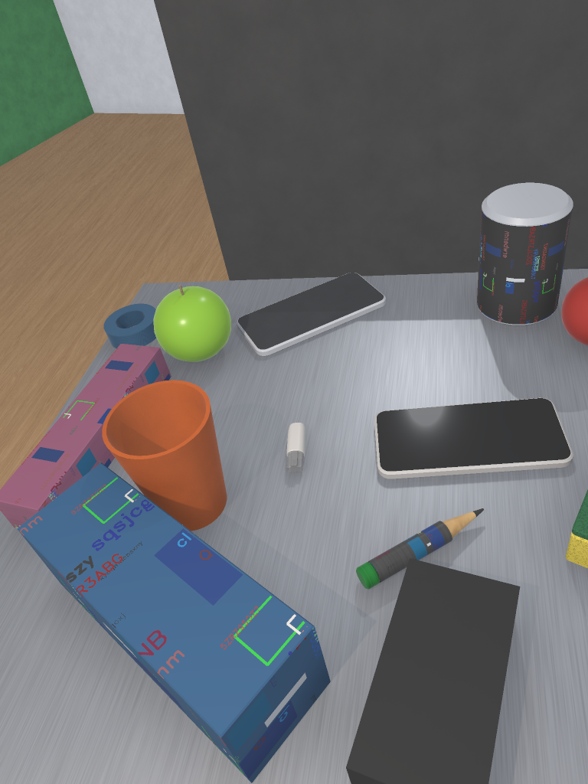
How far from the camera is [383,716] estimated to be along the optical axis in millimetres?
308

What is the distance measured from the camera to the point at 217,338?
57.9cm

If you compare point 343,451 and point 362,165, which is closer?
point 343,451

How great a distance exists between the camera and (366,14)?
2.462ft

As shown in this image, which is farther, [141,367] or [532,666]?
[141,367]

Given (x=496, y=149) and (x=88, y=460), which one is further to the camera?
(x=496, y=149)

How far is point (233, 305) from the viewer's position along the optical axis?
67.6 cm

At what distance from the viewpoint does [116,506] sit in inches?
15.52

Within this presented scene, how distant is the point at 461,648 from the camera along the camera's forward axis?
0.327m

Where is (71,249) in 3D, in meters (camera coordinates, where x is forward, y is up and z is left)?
(2.421, 0.568, 0.884)

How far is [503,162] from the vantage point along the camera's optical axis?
2.758ft

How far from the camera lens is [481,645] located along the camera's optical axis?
1.070 ft

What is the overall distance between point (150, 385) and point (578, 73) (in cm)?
67.3

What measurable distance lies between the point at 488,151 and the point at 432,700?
742mm

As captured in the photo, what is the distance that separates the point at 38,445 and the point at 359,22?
636mm

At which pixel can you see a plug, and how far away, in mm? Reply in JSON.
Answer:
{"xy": [295, 447], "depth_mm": 488}

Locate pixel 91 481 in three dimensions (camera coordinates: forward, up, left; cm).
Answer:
(41.4, -6.1, 13.8)

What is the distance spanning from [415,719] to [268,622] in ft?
0.285

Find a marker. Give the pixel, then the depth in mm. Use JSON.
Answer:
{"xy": [412, 550], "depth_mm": 400}
